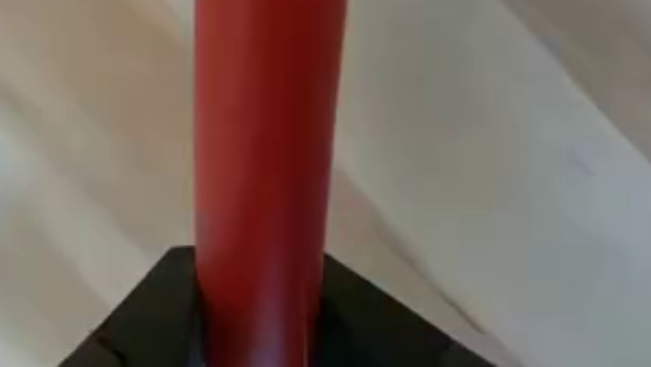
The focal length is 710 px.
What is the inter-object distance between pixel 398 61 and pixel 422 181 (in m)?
0.025

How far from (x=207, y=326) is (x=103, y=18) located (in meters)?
0.074

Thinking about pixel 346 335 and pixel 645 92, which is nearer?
pixel 346 335

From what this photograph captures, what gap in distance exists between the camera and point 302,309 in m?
0.086

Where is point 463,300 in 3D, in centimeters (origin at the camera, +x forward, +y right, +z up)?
(15.9, 2.8, -2.5)

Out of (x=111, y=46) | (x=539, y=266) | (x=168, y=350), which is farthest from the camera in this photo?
(x=539, y=266)

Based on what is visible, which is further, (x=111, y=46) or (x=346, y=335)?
(x=111, y=46)

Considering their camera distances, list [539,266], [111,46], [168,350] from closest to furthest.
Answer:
[168,350]
[111,46]
[539,266]

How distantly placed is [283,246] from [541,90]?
80mm

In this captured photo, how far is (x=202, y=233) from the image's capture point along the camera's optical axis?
83 millimetres

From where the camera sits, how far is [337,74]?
0.255 ft

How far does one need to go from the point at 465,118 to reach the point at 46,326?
0.344 feet

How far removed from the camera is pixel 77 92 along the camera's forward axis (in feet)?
0.453

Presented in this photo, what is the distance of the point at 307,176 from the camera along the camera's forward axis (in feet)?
0.258

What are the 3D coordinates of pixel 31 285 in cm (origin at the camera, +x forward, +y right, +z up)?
(15.5, -6.8, -2.4)

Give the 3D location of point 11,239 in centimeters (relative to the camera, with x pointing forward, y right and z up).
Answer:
(15.1, -7.1, -1.3)

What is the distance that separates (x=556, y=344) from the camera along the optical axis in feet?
0.537

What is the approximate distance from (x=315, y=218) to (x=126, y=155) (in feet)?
0.243

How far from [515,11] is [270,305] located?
0.081 meters

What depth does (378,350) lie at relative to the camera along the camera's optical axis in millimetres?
75

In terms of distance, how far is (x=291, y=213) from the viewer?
79mm

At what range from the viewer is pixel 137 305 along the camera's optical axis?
82 millimetres

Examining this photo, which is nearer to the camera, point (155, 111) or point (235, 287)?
point (235, 287)
